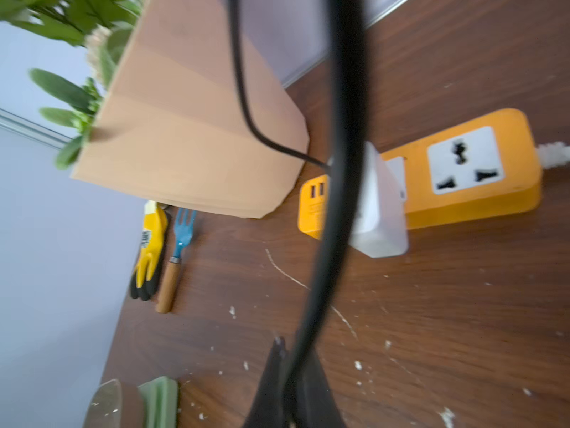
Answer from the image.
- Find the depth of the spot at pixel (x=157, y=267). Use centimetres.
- 49.1 centimetres
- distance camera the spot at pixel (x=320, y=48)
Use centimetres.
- 33.4 centimetres
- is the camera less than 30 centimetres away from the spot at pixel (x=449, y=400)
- yes
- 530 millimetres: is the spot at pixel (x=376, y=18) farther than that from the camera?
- no
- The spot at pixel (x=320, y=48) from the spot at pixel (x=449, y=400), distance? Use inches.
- 14.7 inches
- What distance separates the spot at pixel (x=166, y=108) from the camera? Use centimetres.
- 17.0 centimetres
